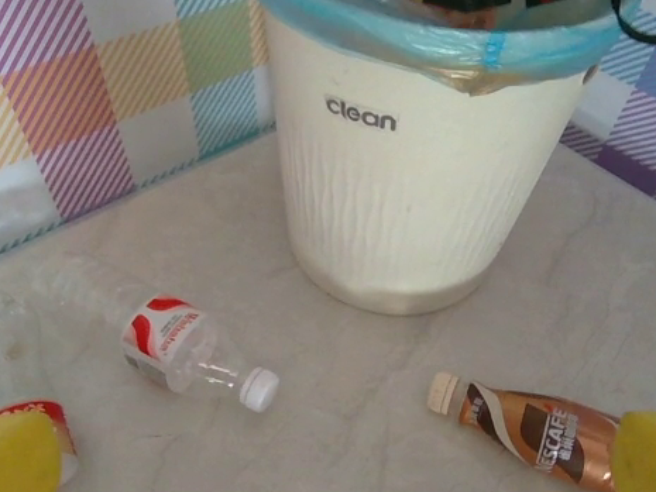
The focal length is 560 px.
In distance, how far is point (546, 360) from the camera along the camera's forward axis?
503 millimetres

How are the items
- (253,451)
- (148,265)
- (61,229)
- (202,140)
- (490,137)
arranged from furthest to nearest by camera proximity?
(202,140), (61,229), (148,265), (253,451), (490,137)

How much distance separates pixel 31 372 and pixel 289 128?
0.293 m

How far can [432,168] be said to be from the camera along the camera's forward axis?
0.366m

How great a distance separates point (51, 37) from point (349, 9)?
0.318 metres

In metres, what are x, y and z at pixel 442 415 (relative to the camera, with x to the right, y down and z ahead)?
(0.095, 0.141, 0.464)

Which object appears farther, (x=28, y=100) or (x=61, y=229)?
(x=61, y=229)

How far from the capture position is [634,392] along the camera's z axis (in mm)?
485

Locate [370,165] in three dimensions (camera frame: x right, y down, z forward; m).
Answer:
(0.030, -0.056, 0.385)

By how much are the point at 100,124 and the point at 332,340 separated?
32.3 cm

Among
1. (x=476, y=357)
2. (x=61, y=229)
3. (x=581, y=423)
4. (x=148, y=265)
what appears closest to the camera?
(x=581, y=423)

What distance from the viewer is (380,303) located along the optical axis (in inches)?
20.08

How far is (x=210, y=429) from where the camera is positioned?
0.447m

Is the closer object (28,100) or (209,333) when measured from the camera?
(209,333)

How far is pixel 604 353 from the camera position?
0.511 metres

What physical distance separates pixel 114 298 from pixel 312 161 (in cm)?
19.5

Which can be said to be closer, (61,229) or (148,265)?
(148,265)

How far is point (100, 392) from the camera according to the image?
1.519ft

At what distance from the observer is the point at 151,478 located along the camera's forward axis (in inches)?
16.52

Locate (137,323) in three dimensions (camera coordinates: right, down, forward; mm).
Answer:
(-149, 61, 436)

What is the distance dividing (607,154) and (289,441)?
0.586 metres

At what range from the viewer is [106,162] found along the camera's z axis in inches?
23.56

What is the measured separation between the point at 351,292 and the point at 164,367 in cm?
17.9
